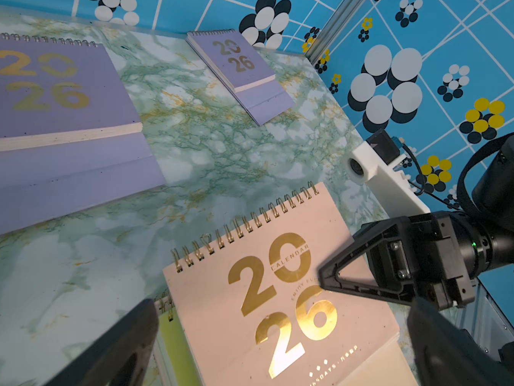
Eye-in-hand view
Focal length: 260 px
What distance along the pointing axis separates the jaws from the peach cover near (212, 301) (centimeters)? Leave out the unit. 6.5
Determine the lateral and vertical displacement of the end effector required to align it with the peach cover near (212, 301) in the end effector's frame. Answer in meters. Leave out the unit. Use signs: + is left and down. 0.049, 0.081
